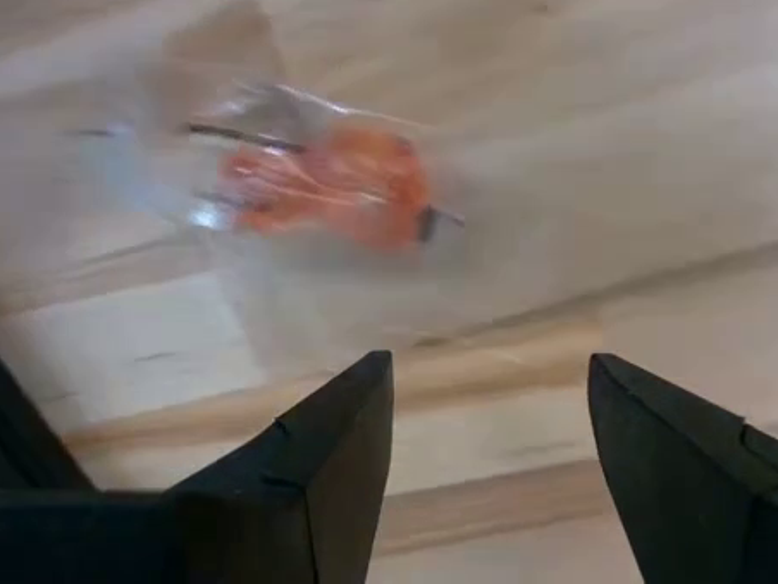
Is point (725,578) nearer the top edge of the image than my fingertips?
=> no
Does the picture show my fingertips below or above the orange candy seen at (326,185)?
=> below
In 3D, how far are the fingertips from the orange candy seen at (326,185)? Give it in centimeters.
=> 5.2
